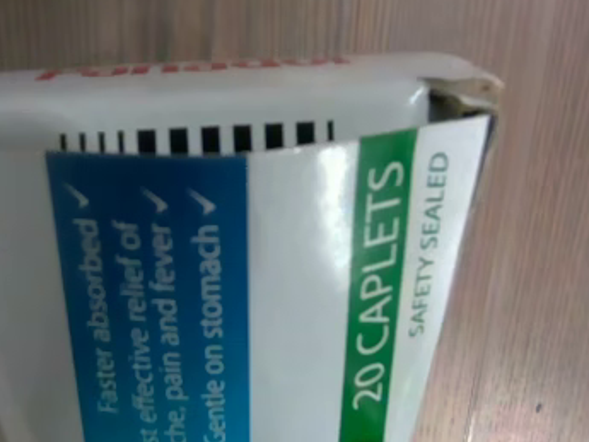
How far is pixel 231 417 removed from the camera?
53 millimetres

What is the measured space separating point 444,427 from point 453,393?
13 mm

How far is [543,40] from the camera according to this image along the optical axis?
16.1cm

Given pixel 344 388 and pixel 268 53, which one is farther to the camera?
pixel 268 53

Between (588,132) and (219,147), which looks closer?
(219,147)

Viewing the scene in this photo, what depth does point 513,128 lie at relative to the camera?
166 mm

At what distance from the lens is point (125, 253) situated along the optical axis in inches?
1.83

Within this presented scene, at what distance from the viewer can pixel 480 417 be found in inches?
7.56

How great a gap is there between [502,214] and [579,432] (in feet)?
0.298

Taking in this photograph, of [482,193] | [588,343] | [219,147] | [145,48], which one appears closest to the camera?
[219,147]

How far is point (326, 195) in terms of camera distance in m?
0.049

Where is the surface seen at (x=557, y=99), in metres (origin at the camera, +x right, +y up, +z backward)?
(0.073, 0.034, -0.167)

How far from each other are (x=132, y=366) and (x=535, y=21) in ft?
0.494

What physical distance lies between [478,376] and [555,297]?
0.035 meters

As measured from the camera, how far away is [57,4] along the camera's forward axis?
0.130 m

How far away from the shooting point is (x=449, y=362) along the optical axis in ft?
0.602

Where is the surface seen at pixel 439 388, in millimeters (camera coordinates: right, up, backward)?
(47, -55, -185)

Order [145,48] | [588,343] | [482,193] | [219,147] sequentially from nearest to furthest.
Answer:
[219,147] < [145,48] < [482,193] < [588,343]

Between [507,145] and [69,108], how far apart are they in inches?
5.69

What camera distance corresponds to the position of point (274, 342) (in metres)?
0.052

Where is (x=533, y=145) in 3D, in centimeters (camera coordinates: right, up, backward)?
(6.8, 2.1, -16.9)

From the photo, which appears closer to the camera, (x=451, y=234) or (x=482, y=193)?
(x=451, y=234)

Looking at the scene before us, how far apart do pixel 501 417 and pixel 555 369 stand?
0.079 ft
